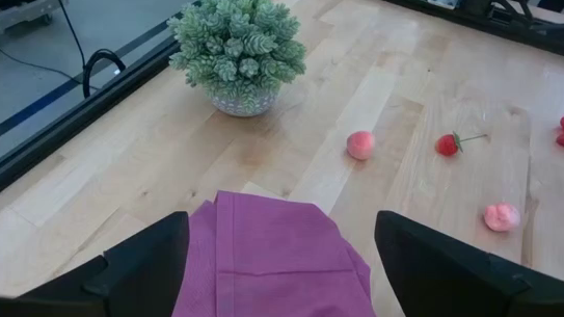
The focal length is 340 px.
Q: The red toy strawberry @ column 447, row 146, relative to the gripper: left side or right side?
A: right
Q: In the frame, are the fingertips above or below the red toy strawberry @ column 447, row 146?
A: Below.
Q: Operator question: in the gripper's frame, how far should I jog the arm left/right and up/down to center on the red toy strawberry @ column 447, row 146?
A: Right: 8.8 in, down: 2.2 in.
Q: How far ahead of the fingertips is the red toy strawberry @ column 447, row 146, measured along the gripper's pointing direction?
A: Approximately 11.8 in.
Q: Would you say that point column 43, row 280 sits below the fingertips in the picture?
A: Yes.
